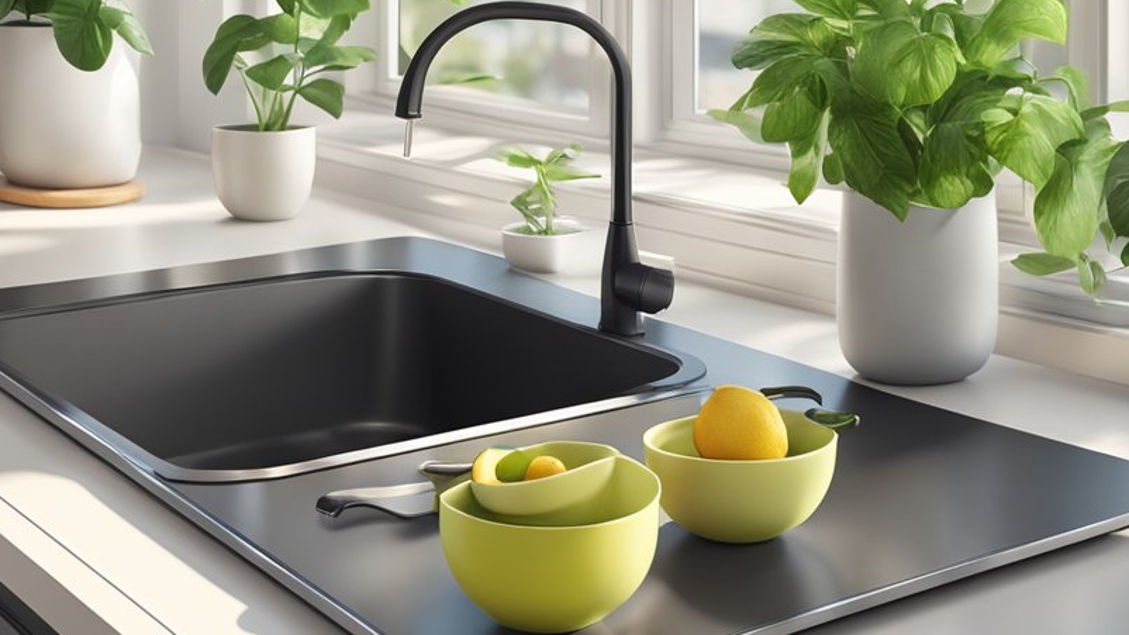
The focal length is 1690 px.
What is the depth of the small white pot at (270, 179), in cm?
217.6
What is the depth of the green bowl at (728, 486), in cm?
100.0
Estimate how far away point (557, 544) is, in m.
0.861
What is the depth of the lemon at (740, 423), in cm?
101.3
